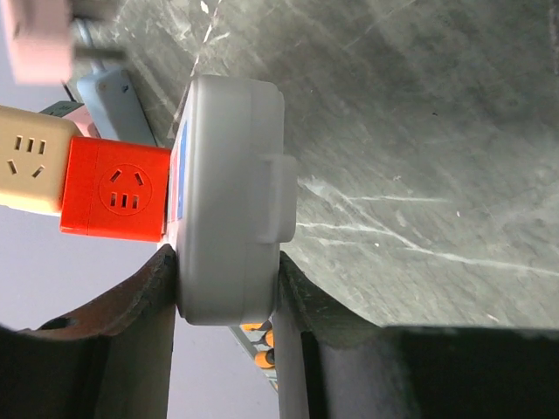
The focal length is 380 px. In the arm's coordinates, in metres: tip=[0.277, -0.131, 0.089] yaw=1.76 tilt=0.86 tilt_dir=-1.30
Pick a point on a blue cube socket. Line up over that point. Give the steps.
Blue cube socket: at (104, 86)
Where the gripper would land: (363, 158)
Offset right in the picture: about -0.250 m
Offset up in the picture: about -0.083 m, ignoring height (the point only appears above the landing spot because of the viewpoint)
Picture right, in the arm's axes = (cos(yaw), sin(yaw)) = (cos(1.76), sin(1.76)) = (-0.188, 0.982)
Picture up, in the arm's axes = (-sin(yaw), cos(yaw)) = (-0.982, -0.188)
Move = offset right * picture right + offset up * picture up = -0.250 * (-0.188, 0.982) + (-0.083) * (-0.982, -0.188) = (0.129, -0.230) m
New position = tip + move = (0.277, -0.131) + (0.129, -0.230) = (0.406, -0.361) m
Length of the move = sqrt(0.129^2 + (-0.230)^2) = 0.264 m
Lined up before moving (within 0.02 m)? 0.264 >= 0.02, so no
